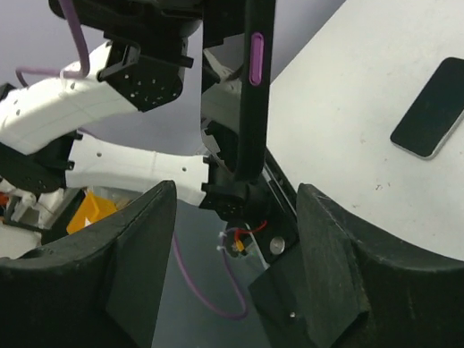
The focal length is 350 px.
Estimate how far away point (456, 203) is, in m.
0.415
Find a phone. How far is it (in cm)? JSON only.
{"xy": [452, 89], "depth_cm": 46.7}
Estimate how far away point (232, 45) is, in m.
0.146
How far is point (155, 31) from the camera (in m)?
0.292
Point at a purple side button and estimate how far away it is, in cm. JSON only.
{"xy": [257, 40], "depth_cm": 13.0}
